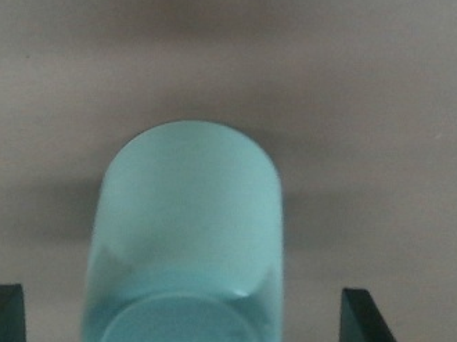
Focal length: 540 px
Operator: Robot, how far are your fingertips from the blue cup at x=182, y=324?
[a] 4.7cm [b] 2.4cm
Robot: b
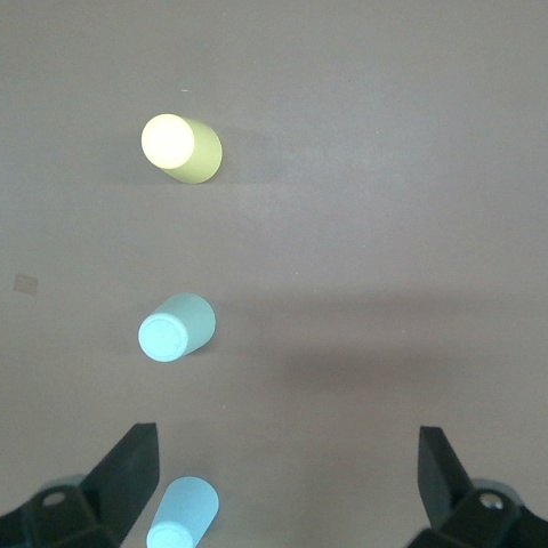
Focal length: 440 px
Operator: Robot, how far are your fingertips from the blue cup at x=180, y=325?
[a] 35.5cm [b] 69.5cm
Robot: a
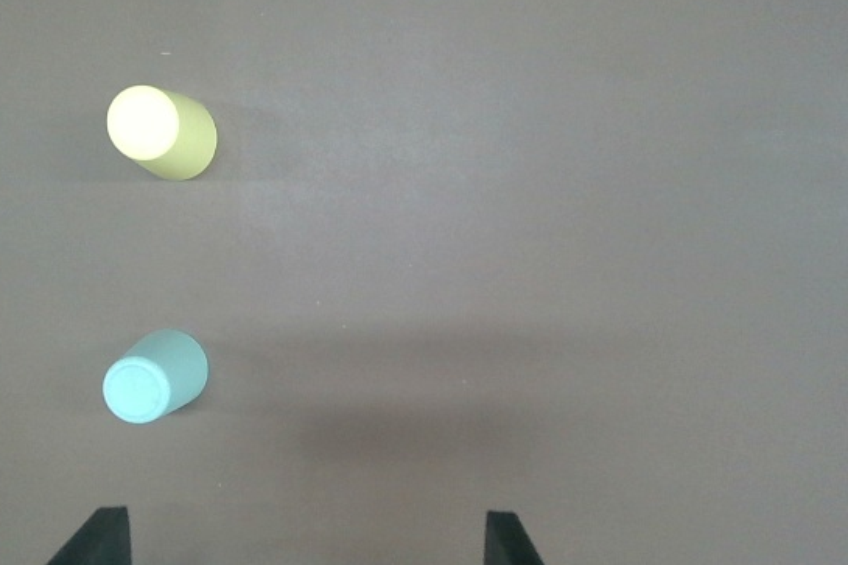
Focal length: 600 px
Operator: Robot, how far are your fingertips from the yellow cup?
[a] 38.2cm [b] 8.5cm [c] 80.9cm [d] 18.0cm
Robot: a
